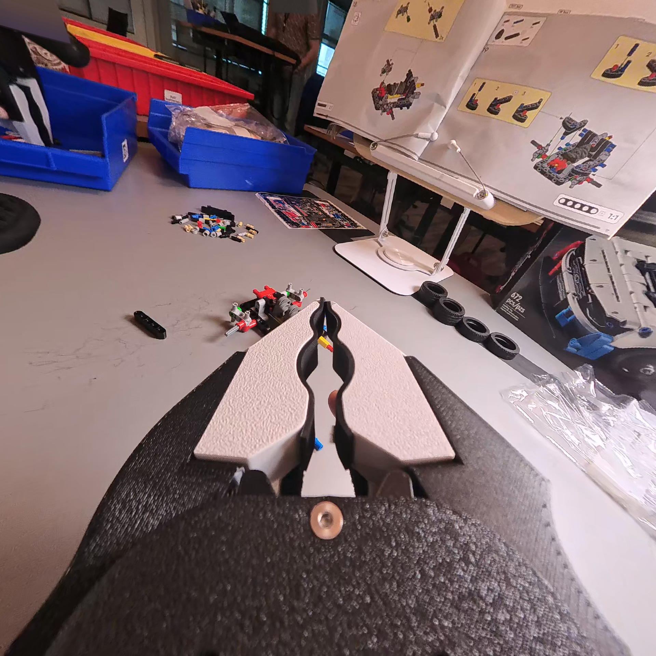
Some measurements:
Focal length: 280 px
1. What is the depth value of the open instruction booklet at x=497, y=96?
approx. 13.7 inches
2. What distance is the single black beam at x=149, y=325 from the camera at?
approx. 9.9 inches
3. Say which is nearer to the lens: the white stand at x=394, y=262 or the red bin at x=152, y=78.
the white stand
4. please estimate depth for the partly built lego assembly at x=266, y=309
approx. 12.0 inches
5. Which is closer to where the photo was taken from, the printed sheet at x=309, y=211 or the surface at x=408, y=448?
the surface at x=408, y=448
6. The surface at x=99, y=614 is it farther from camera than the surface at x=417, y=10?
no
7. What's the as-the-crow-flies distance from the printed sheet at x=309, y=211 to the surface at x=493, y=73?
approx. 14.6 inches
8. Which is nearer to the camera, would you say: the surface at x=173, y=75 or the surface at x=251, y=305?
the surface at x=251, y=305
